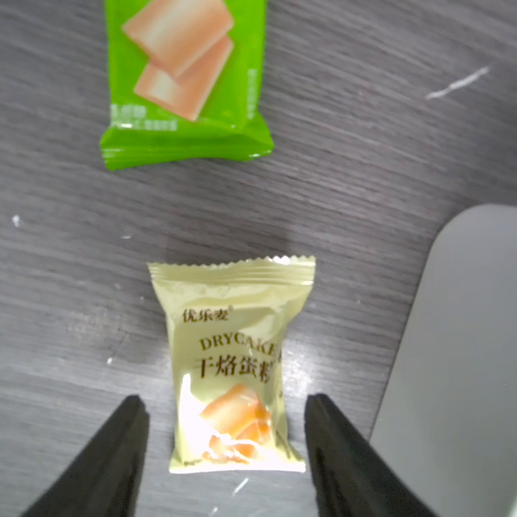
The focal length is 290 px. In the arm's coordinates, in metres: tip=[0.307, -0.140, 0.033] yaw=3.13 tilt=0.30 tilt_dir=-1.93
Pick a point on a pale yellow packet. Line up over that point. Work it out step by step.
Pale yellow packet: at (229, 358)
Going straight down, the gripper lands at: (214, 399)
Gap right in the image ≈ 0.006 m
Gap up in the image ≈ 0.015 m
Image right, in the arm's axes = (cos(yaw), sin(yaw)) = (cos(3.13), sin(3.13)) = (-1.000, 0.012)
Image up, in the arm's axes = (-sin(yaw), cos(yaw)) = (-0.012, -1.000)
Move = gap right · image right + gap up · image up = 0.006 · (-1.000, 0.012) + 0.015 · (-0.012, -1.000) = (-0.006, -0.015) m
Target = tip + move = (0.307, -0.140) + (-0.006, -0.015) = (0.301, -0.155) m
Length of the move = √((-0.006)² + (-0.015)²) = 0.016 m
Already lined up (within 0.02 m)? 0.016 < 0.02, so yes
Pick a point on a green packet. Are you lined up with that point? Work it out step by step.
Green packet: at (184, 81)
Going straight down, the gripper lands at: (214, 399)
Gap right in the image ≈ -0.008 m
Gap up in the image ≈ 0.097 m
Image right, in the arm's axes = (cos(yaw), sin(yaw)) = (cos(3.13), sin(3.13)) = (-1.000, 0.012)
Image up, in the arm's axes = (-sin(yaw), cos(yaw)) = (-0.012, -1.000)
Move = gap right · image right + gap up · image up = -0.008 · (-1.000, 0.012) + 0.097 · (-0.012, -1.000) = (0.007, -0.097) m
Target = tip + move = (0.307, -0.140) + (0.007, -0.097) = (0.314, -0.237) m
Length of the move = √(0.007² + (-0.097)²) = 0.097 m
Lined up (within 0.02 m)? 0.097 ≥ 0.02, so no
